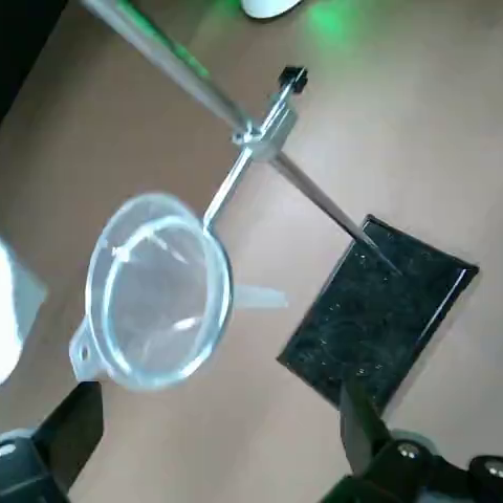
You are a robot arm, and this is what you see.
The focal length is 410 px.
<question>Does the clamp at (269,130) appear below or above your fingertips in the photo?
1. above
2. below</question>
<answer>1. above</answer>
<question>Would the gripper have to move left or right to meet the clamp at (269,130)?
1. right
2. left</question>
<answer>1. right</answer>
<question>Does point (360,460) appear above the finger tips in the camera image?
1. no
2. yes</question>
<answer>1. no</answer>
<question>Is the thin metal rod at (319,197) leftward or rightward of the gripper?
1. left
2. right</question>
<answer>2. right</answer>
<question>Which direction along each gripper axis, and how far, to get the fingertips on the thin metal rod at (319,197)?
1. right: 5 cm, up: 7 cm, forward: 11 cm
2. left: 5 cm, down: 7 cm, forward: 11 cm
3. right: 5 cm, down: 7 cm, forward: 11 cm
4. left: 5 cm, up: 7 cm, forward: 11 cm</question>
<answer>1. right: 5 cm, up: 7 cm, forward: 11 cm</answer>
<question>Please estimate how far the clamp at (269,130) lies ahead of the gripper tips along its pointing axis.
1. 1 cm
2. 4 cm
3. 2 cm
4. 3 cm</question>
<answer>2. 4 cm</answer>
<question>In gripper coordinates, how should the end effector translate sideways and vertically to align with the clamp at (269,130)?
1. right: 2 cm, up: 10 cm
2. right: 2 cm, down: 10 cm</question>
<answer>1. right: 2 cm, up: 10 cm</answer>
